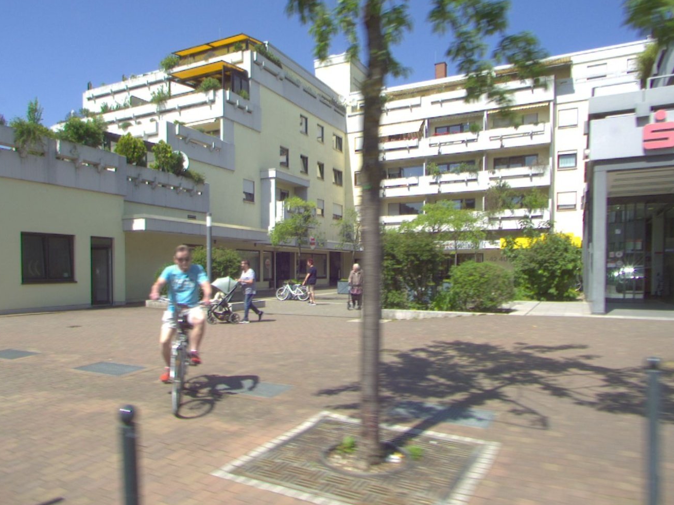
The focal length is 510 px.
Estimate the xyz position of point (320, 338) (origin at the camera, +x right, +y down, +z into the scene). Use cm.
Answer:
(-33, 160, 971)

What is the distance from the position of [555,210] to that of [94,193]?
30.1 metres

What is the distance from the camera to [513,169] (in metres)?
35.7

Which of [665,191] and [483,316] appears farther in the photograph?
[665,191]

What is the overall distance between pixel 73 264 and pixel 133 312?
327cm

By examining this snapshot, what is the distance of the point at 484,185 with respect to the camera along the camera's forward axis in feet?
120

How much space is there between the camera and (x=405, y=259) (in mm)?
13447

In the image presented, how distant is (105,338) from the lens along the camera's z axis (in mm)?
9585

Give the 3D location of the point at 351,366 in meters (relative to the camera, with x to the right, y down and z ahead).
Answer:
(0.20, 1.55, 7.09)

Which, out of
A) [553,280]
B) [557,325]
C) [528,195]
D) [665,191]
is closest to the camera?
[557,325]

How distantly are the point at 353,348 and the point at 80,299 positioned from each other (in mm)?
11922

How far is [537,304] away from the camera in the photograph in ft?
54.5

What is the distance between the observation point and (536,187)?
35.5m

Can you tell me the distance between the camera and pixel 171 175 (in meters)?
21.5

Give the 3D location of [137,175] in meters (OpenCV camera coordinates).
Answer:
(-7.97, -2.98, 19.77)

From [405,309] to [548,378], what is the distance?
7983 millimetres

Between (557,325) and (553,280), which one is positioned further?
(553,280)

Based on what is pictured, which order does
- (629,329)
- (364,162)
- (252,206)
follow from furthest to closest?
(252,206)
(629,329)
(364,162)

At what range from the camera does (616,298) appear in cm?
1887

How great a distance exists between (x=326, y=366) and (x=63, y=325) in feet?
24.9

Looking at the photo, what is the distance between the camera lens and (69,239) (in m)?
16.3

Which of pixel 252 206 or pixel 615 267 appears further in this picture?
pixel 252 206

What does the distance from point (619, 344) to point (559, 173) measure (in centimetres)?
3021
